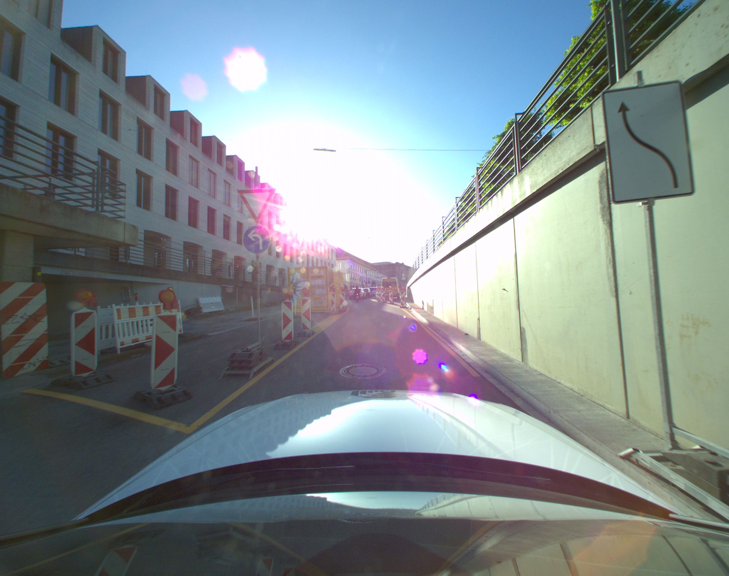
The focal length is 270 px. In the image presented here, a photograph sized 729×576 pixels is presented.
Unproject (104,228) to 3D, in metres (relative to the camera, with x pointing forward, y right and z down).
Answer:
(5.91, -5.74, -1.24)

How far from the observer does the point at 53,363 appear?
16.9 ft

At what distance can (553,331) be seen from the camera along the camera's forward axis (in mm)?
3937

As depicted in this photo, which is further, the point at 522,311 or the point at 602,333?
the point at 522,311

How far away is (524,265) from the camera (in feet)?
15.2

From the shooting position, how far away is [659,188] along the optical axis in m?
2.19

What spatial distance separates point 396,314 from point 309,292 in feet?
17.5

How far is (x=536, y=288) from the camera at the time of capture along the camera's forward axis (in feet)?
14.1

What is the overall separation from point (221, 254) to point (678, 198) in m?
33.3

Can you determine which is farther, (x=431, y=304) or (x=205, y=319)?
(x=205, y=319)

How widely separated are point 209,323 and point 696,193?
15.6m

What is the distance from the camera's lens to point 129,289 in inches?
484

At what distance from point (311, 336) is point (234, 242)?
85.9ft

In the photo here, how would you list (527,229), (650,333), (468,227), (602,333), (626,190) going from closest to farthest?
(626,190)
(650,333)
(602,333)
(527,229)
(468,227)

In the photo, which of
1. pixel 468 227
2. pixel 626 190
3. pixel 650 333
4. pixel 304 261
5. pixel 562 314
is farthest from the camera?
pixel 304 261

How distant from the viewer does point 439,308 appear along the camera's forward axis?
451 inches

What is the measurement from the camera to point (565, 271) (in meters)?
3.63

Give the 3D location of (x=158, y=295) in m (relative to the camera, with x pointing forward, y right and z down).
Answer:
(13.85, -10.73, 0.46)

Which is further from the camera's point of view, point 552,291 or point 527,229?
point 527,229

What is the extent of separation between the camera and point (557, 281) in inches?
150

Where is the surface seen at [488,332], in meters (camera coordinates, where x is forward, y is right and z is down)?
(6.26, 2.73, 1.04)

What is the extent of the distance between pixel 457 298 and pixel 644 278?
622 cm

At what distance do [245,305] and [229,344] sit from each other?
1585 cm
